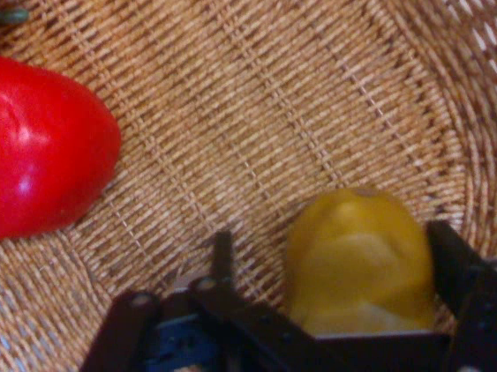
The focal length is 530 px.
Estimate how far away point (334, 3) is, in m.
0.212
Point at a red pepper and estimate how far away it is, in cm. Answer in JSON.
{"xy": [23, 147], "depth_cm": 18.2}
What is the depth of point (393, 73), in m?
0.212
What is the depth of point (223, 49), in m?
0.220
